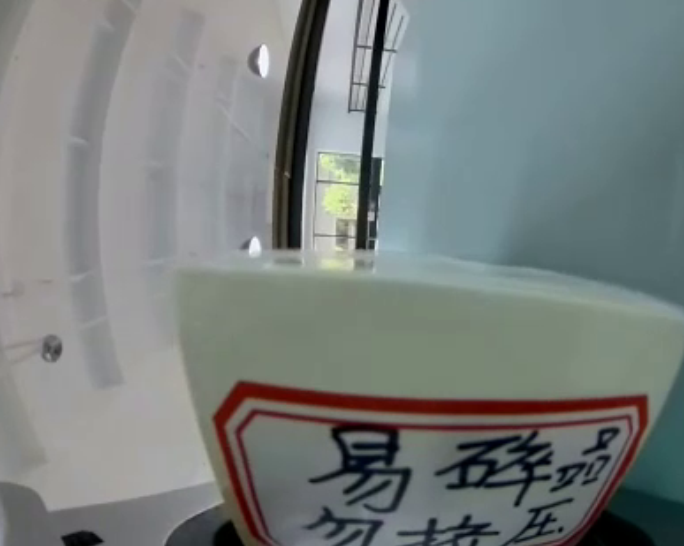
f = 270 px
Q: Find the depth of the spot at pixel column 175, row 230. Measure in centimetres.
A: 364.5 cm.
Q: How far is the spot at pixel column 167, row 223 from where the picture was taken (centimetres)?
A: I'd say 348.7 cm.
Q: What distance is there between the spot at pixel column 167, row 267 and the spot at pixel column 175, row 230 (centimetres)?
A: Approximately 55.0 cm.
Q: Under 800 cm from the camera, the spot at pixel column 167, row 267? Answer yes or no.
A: yes
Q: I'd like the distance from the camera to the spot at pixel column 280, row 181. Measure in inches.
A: Maybe 28.4 in.
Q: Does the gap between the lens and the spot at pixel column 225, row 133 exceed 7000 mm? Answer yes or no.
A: no
